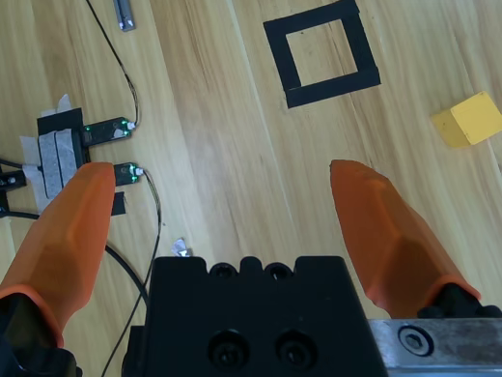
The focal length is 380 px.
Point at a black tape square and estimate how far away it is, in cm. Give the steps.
Position in the image: (345, 10)
Opposite edges: (276, 66), (367, 40)
Span in pixels = √((367 − 276)² + (66 − 40)²) = 95 px
Real span ≈ 10.2 cm
Depth = focal length × real span / span in pixels = 380 × 10.2 / 95 = 40.8 cm
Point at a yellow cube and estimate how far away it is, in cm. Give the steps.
Position in the image: (475, 118)
Opposite edges: (460, 104), (479, 141)
Span in pixels = √((479 − 460)² + (141 − 104)²) = 42 px
Real span ≈ 3.9 cm
Depth = focal length × real span / span in pixels = 380 × 3.9 / 42 = 35.3 cm
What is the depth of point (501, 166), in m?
0.385
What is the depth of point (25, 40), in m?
0.455
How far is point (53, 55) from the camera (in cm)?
44.9
